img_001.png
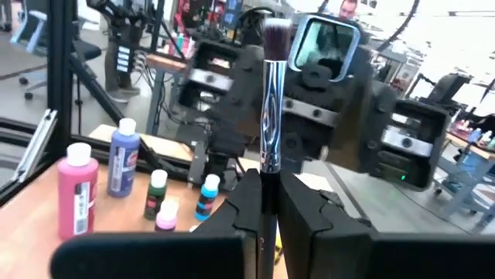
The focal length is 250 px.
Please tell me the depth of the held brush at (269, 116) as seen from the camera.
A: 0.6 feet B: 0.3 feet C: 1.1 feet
B
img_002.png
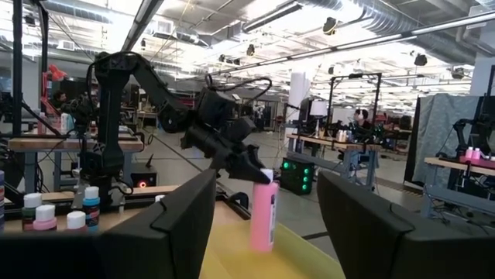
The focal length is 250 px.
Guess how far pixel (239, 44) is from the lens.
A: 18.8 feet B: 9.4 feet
A
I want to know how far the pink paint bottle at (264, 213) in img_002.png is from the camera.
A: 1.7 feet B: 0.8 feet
A
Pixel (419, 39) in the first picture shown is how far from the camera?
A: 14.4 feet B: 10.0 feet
A
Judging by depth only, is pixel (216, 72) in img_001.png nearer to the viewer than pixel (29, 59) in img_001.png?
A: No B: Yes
B
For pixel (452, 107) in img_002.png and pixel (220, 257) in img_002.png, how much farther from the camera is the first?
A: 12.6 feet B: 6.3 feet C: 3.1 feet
A
